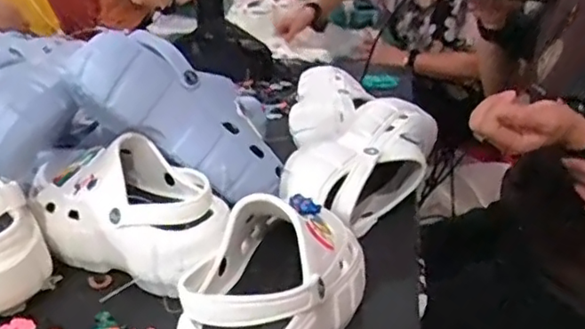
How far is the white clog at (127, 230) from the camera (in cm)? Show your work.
Endpoints: (54, 151), (210, 252)
True span ≈ 17.9 cm
Span in pixels = √((210 − 54)² + (252 − 151)²) = 186 px
Focal length ≈ 610 px
Depth = focal length × true span / span in pixels = 610 × 17.9 / 186 = 58.7 cm
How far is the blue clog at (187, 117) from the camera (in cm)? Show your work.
Endpoints: (67, 61), (279, 182)
True span ≈ 24.4 cm
Span in pixels = √((279 − 67)² + (182 − 61)²) = 244 px
Depth = focal length × true span / span in pixels = 610 × 24.4 / 244 = 61.0 cm
